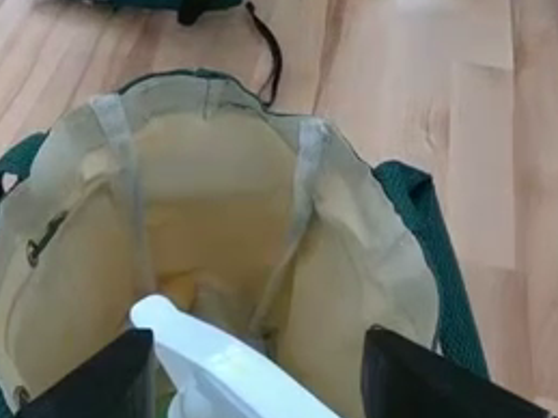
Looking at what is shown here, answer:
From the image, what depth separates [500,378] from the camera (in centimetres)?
36.8

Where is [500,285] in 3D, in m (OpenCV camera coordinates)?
(0.124, 0.044, 0.408)

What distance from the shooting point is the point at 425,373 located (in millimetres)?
87

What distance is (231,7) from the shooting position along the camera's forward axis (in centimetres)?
54.2

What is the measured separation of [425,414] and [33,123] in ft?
1.361

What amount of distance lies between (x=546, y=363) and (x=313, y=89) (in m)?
0.238

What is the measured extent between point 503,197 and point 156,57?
25.8cm

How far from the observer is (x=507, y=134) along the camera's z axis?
19.51 inches

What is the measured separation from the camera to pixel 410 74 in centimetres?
52.8

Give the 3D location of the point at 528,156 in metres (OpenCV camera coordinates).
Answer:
(0.163, -0.034, 0.485)

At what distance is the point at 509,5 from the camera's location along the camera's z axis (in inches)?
23.77

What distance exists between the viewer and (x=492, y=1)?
0.606m

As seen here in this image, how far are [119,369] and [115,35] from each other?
1.547 ft

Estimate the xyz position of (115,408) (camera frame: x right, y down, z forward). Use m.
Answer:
(-0.019, 0.023, 0.077)

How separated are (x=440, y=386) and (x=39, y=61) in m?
0.468

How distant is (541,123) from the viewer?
509mm

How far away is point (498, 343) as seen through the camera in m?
0.381
